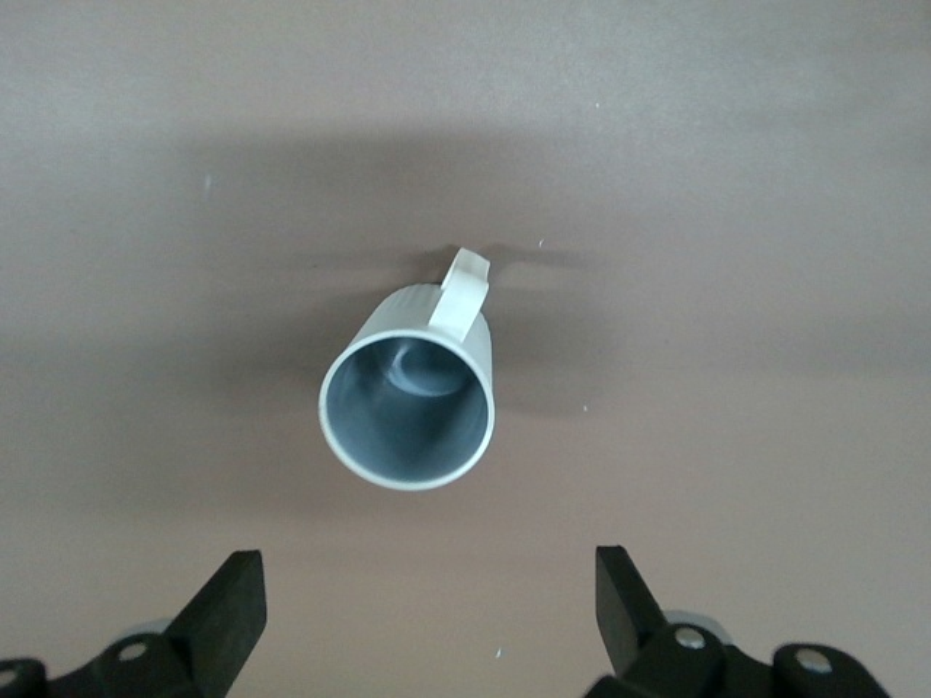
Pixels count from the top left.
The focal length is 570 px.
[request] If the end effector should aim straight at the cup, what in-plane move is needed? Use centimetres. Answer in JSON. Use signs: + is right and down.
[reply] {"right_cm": -2.8, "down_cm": -0.8}
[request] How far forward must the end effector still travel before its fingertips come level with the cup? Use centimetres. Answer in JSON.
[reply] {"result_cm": 20.1}
